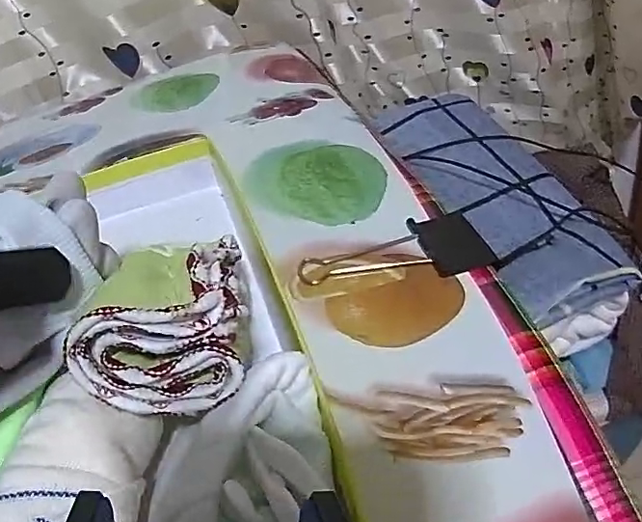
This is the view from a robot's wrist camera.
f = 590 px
I need to know which of the point at [96, 148] and the point at [123, 53] is farther from the camera.
Answer: The point at [123, 53]
Is the point at [55, 139] farther from the camera than the point at [307, 35], or is it the other way around?
Answer: The point at [307, 35]
Okay, the point at [217, 226] versus the point at [419, 495]: which one's closer to the camera?
Answer: The point at [419, 495]
